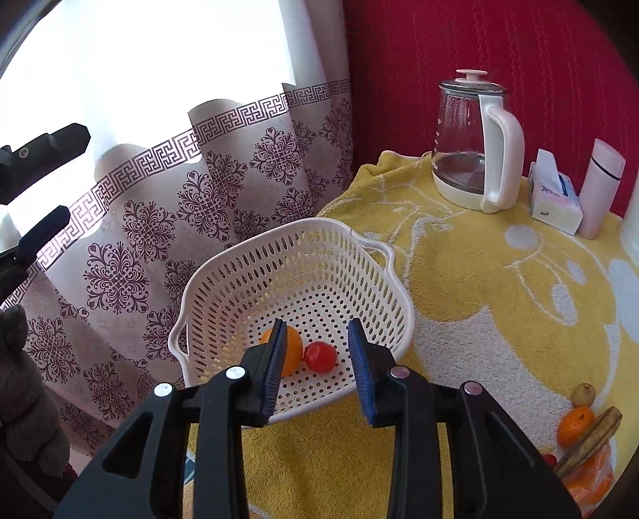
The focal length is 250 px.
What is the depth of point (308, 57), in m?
0.49
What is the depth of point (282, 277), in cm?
25.7
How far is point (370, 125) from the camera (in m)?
0.76
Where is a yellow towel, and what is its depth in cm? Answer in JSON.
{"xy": [526, 309], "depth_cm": 18.4}
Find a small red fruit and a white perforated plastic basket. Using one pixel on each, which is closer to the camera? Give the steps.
Small red fruit: pixel (320, 355), depth ≈ 18.5 cm
White perforated plastic basket: pixel (309, 272), depth ≈ 25.9 cm
Comparison: 18.5 < 25.9
Closer: small red fruit
